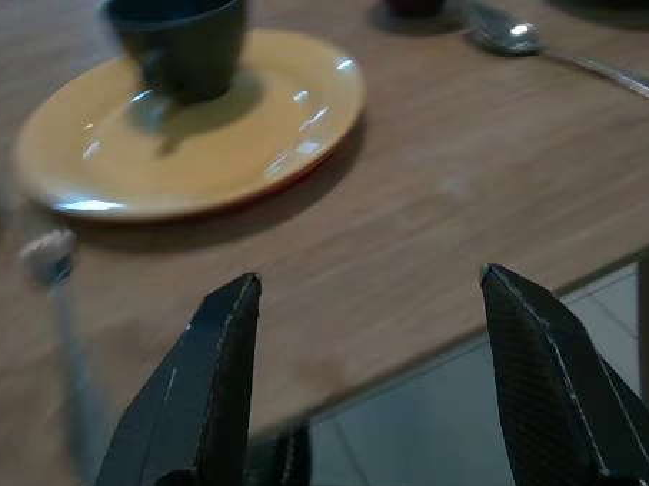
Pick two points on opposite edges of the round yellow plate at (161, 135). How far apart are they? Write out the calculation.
Physical size ≈ 20.2 cm
Edges: (14, 167), (365, 91)
Size in the image = √((365 − 14)² + (167 − 91)²) = 359 px
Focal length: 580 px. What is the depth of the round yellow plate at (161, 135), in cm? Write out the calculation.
Depth = focal length × physical size / size in the image = 580 × 20.2 / 359 = 32.6 cm
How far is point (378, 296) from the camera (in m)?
0.241
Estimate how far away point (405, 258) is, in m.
0.257
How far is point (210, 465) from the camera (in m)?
0.068
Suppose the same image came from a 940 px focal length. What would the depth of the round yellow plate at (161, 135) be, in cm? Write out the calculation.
Depth = focal length × physical size / size in the image = 940 × 20.2 / 359 = 52.9 cm
